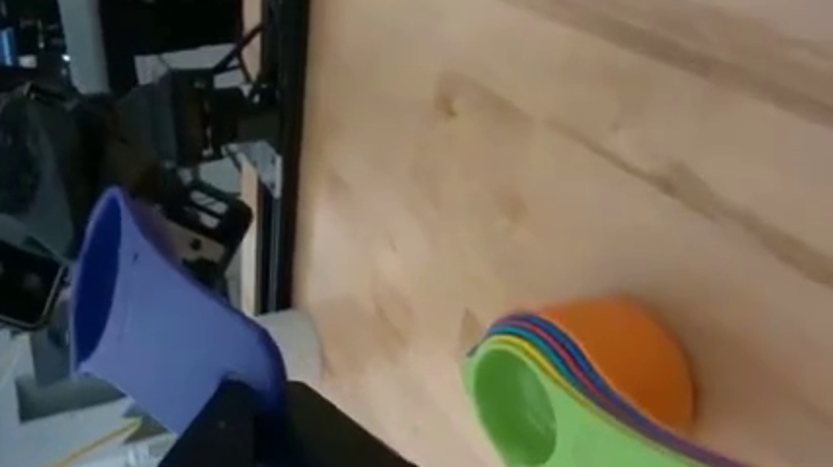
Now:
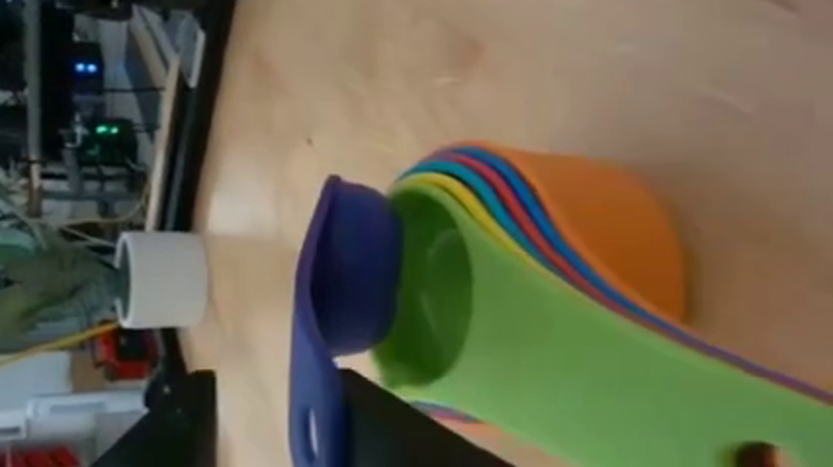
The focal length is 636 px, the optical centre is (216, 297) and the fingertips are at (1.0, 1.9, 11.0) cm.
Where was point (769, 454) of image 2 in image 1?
out of view
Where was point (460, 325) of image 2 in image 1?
[552, 433]
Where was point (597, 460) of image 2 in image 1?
out of view
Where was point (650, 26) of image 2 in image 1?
[638, 214]
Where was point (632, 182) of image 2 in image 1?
[645, 319]
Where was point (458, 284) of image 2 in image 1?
[545, 407]
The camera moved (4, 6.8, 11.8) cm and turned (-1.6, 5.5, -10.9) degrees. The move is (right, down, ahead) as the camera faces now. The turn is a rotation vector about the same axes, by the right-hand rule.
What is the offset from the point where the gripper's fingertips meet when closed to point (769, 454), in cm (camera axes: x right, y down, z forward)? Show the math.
Same point in image 1: out of view, so can't triangulate
Depth ≈ 11.5 cm
Right of the camera = (x − centre x) × depth ÷ focal length = (769 − 216) × 11.5 ÷ 636 = 10.0 cm
Down from the camera = (y − centre y) × depth ÷ focal length = (454 − 297) × 11.5 ÷ 636 = 2.8 cm
Offset = (right, down, depth) − fingertips = (10.0, 2.8, 11.5) − (1.0, 1.9, 11.0) = (9.0, 0.9, 0.5) cm
Is that point where the fingertips would close? no
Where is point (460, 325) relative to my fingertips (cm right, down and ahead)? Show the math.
Same point in image 1: (552, 433)
Lens distortion: small
Without the rotation = (552, 433) rotated by (1.6, -5.5, 10.9) degrees = (448, 462)
Shift in y = 462 − 325 = 137 px
Pixels from centre = 462 − 297 = 165 px
Depth = (focal length × move down − pixels from centre × move ahead) ÷ shift = (636 × 6.8 − 165 × 11.8) ÷ 137 = (4324.8 − 1947) ÷ 137 = 2377.8 ÷ 137 = 17.4 cm
Right of the camera = (x − centre x) × depth ÷ focal length = (460 − 216) × 17.4 ÷ 636 = 6.7 cm
Down from the camera = (y − centre y) × depth ÷ focal length = (325 − 297) × 17.4 ÷ 636 = 0.8 cm
Offset = (right, down, depth) − fingertips = (6.7, 0.8, 17.4) − (1.0, 1.9, 11.0) = (5.7, -1.1, 6.4) cm
Is that point where the fingertips would close? no
